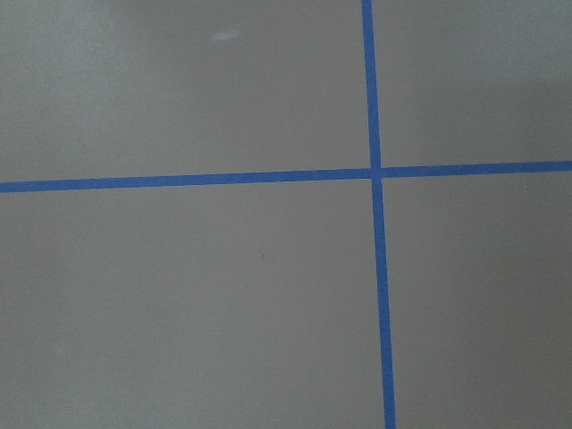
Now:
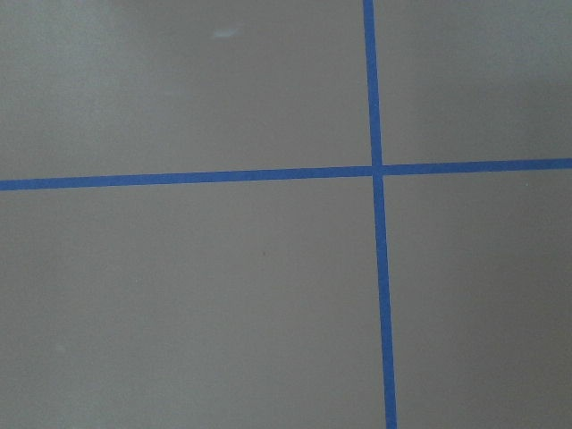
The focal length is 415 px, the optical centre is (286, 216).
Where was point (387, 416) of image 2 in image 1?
[386, 417]
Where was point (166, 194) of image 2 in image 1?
[166, 196]
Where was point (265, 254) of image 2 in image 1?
[265, 256]
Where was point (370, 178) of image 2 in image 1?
[369, 180]
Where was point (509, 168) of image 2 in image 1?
[508, 171]
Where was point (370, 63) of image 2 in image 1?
[369, 65]
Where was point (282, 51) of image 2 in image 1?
[282, 53]
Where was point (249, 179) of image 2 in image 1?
[249, 181]
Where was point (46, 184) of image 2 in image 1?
[45, 186]
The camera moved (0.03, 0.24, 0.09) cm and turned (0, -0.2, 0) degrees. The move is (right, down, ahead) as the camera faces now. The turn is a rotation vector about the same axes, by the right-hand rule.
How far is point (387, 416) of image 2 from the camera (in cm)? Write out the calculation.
In image 1: (386, 417)
Lens distortion: small
With the camera's turn undone = (386, 417) rotated by (0, 0.2, 0) degrees = (388, 417)
Shift in x = 388 - 387 = 1 px, too small to triangulate
Depth by eye ≈ 37.7 cm
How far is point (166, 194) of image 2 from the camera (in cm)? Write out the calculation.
In image 1: (166, 196)
Lens distortion: small
With the camera's turn undone = (166, 196) rotated by (0, 0.2, 0) degrees = (168, 196)
Shift in x = 168 - 166 = 2 px, too small to triangulate
Depth by eye ≈ 39.2 cm
